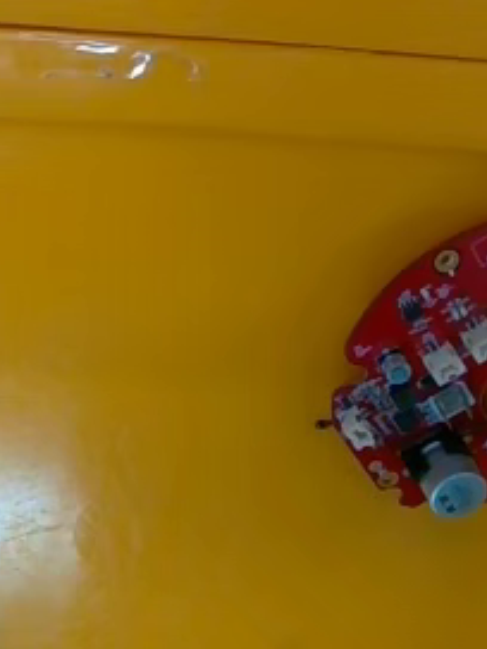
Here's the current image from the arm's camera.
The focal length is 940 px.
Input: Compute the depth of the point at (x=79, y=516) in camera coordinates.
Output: 272 mm
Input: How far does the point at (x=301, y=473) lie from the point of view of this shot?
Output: 272 mm
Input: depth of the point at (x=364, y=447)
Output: 253 mm
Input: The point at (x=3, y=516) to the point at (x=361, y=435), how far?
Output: 106 mm
